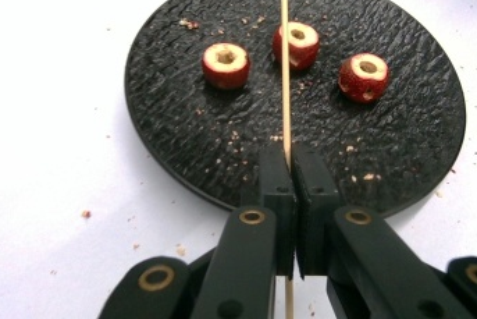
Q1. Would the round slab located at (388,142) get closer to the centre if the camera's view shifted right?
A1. Yes

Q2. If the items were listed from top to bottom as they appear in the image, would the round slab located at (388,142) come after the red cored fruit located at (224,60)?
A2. Yes

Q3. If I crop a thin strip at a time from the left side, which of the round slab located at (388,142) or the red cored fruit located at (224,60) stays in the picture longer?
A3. The round slab

